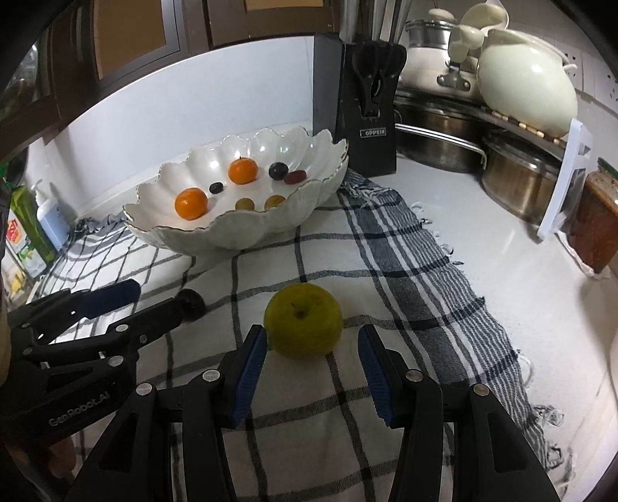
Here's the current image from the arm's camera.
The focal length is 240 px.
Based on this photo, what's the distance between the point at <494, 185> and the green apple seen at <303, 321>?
335 mm.
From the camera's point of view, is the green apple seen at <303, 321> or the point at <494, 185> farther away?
The point at <494, 185>.
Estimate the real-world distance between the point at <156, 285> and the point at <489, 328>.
307 mm.
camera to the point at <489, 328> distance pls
137 mm.
